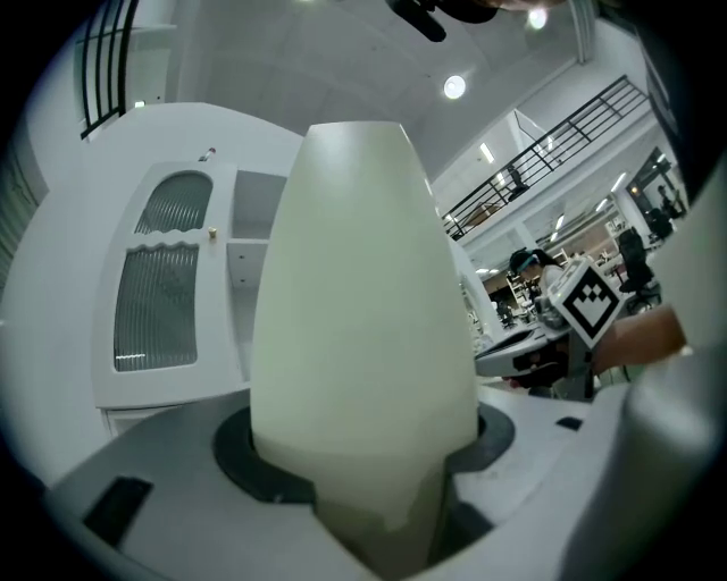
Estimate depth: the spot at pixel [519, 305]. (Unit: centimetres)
around 444.6 cm
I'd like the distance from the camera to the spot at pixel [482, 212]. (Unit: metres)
around 3.613 m
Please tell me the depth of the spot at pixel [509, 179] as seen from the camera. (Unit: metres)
around 3.103 m
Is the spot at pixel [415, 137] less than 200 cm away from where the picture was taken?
no
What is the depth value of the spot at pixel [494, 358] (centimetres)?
around 17.3 cm
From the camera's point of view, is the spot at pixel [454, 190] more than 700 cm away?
no
